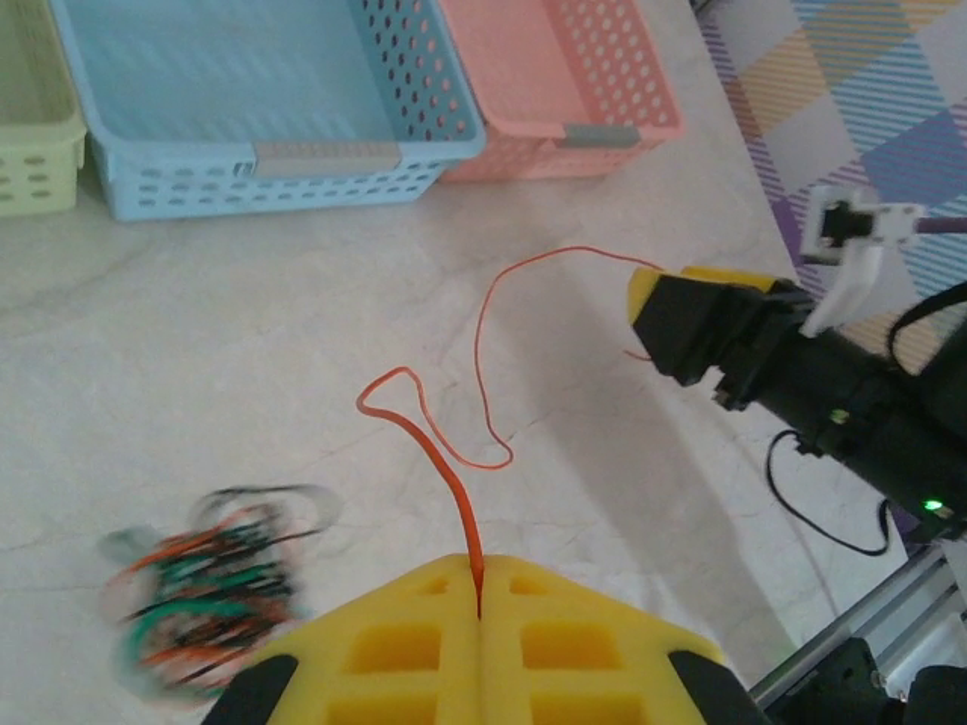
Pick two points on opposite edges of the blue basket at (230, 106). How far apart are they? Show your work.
Real span ≈ 20.6 cm
Edges: (83, 110), (475, 110)
Span in pixels = 475 - 83 = 392 px
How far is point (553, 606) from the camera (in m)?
0.073
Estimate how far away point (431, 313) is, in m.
0.404
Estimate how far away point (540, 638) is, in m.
0.070
